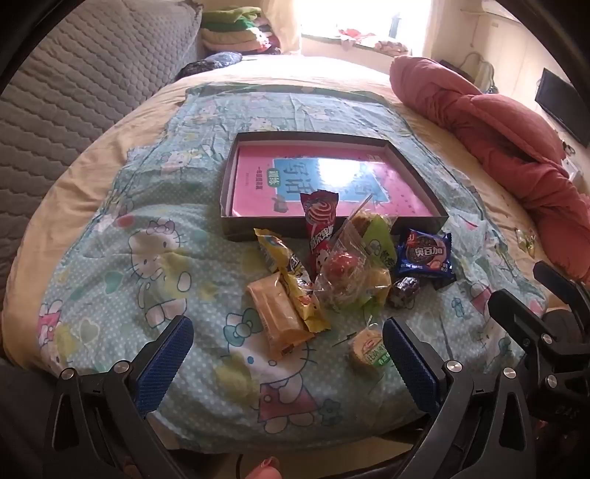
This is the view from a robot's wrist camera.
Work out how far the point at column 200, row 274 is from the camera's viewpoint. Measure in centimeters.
21.3cm
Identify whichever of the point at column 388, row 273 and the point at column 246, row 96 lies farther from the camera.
the point at column 246, row 96
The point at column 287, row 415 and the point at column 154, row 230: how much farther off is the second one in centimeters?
7.7cm
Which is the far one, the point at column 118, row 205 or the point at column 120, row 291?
the point at column 118, row 205
